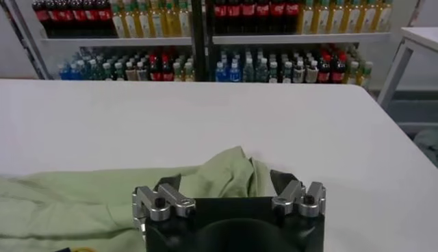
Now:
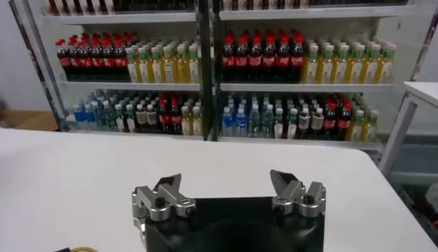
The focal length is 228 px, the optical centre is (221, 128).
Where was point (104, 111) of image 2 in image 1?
[92, 71]
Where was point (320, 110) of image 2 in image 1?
[315, 63]
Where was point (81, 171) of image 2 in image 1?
[74, 112]
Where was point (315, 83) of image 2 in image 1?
[310, 34]
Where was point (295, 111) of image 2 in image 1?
[290, 64]
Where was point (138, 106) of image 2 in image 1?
[127, 64]
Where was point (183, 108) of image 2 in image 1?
[174, 65]
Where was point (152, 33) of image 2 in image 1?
out of view
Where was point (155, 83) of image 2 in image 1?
[144, 38]
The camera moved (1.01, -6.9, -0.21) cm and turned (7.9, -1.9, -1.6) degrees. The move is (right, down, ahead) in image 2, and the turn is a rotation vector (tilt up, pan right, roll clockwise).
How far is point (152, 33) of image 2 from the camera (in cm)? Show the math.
Same point in image 1: out of view, so can't triangulate
Estimated depth ≈ 149.7 cm
